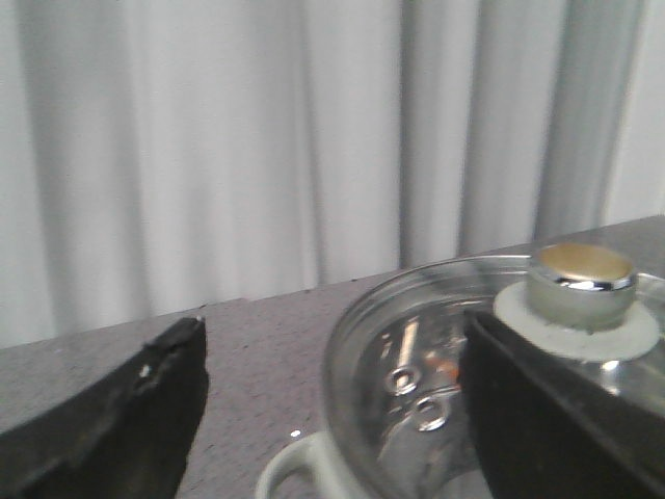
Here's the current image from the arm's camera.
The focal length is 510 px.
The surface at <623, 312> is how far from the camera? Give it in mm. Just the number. 221
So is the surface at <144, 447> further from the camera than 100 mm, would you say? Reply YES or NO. NO
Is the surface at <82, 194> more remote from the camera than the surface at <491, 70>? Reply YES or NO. NO
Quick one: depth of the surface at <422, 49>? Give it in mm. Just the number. 621
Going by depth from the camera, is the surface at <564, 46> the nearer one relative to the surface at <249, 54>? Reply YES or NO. NO
